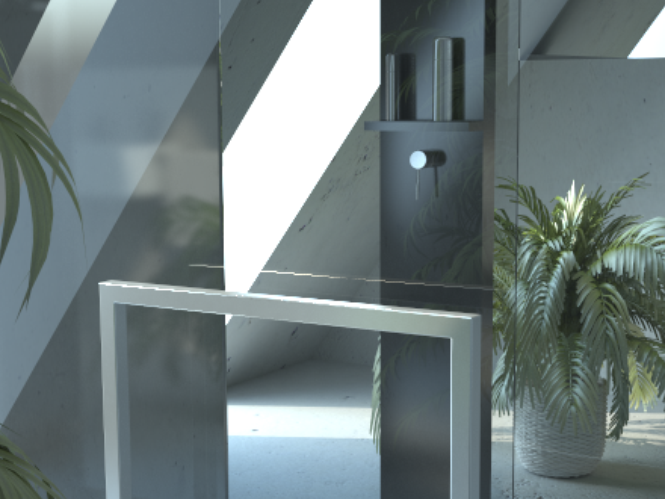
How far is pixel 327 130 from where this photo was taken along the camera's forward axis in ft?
6.43

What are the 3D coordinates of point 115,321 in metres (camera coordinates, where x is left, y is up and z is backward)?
(0.33, -0.11, -2.05)

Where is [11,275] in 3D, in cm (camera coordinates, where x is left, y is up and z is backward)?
(56, -5, -233)

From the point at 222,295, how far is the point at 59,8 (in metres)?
0.61

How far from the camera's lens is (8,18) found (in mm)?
2263

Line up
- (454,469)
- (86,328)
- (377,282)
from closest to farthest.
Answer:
1. (454,469)
2. (377,282)
3. (86,328)

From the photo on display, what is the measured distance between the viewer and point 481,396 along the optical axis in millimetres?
1876

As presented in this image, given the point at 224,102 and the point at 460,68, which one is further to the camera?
the point at 224,102

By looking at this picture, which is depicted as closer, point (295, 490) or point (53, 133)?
point (295, 490)

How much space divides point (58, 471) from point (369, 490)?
630 mm

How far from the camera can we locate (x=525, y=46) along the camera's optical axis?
9.38 feet

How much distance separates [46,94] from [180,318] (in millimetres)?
450

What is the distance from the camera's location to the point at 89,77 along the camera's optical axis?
7.16 ft

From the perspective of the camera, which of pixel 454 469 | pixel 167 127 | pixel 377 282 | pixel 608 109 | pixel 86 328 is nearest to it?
pixel 454 469

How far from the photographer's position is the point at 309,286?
2005 mm

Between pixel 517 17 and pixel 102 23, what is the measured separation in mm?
720

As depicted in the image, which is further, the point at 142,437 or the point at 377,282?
the point at 142,437

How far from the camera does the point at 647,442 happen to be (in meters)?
2.81

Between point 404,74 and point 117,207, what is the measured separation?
1.87 ft

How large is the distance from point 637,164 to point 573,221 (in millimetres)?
182

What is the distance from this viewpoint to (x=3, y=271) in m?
2.34

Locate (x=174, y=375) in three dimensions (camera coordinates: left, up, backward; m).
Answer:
(0.26, -0.20, -2.16)

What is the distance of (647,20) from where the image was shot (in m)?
2.72
